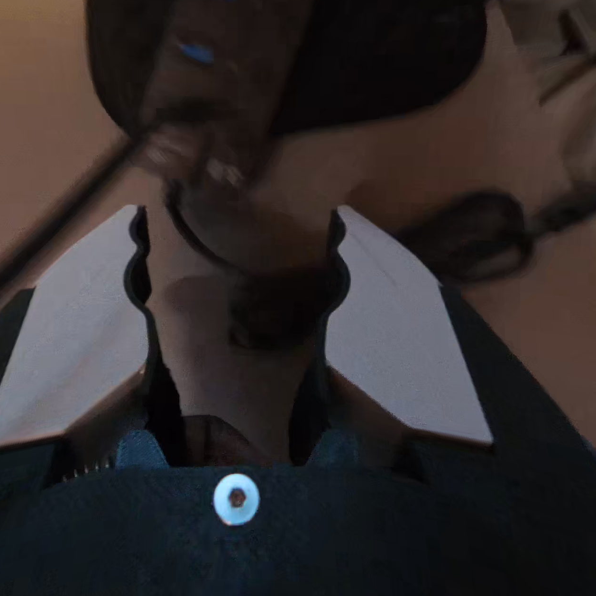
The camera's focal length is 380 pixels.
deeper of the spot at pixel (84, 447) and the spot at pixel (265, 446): the spot at pixel (265, 446)
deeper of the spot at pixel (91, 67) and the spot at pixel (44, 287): the spot at pixel (91, 67)
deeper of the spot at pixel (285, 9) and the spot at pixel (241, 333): the spot at pixel (241, 333)
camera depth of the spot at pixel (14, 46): 15.4cm
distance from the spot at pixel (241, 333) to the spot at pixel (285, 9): 12.0cm
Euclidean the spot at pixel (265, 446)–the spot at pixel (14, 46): 22.2cm
